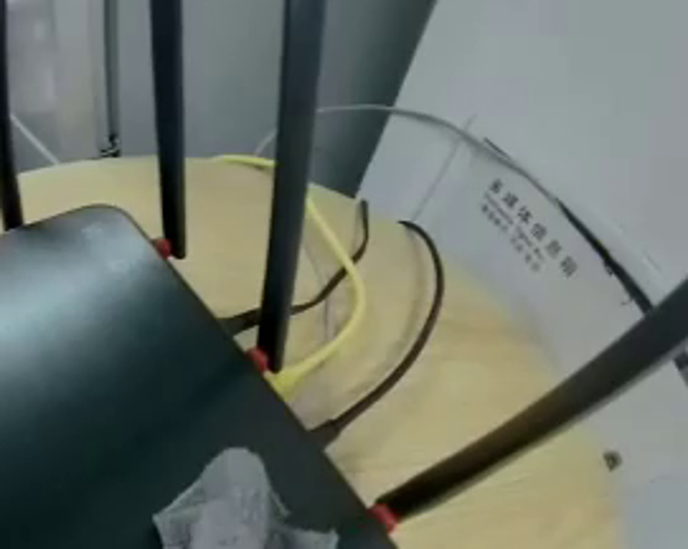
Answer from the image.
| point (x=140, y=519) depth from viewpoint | 8.7 cm. |
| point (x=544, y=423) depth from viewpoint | 8.9 cm. |
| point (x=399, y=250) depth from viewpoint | 33.3 cm. |
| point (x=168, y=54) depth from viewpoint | 14.3 cm. |
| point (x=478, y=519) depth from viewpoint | 18.6 cm. |
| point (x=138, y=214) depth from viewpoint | 25.3 cm. |
